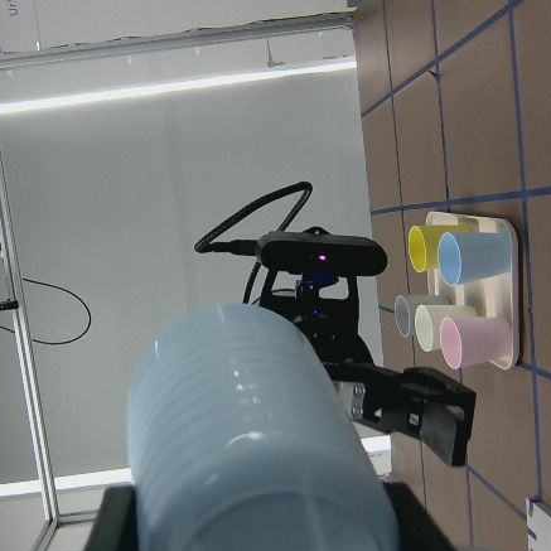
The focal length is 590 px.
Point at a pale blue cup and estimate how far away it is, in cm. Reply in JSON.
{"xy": [470, 257], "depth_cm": 79.8}
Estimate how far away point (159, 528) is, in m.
0.12
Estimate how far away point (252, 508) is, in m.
0.12
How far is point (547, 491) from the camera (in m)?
0.81
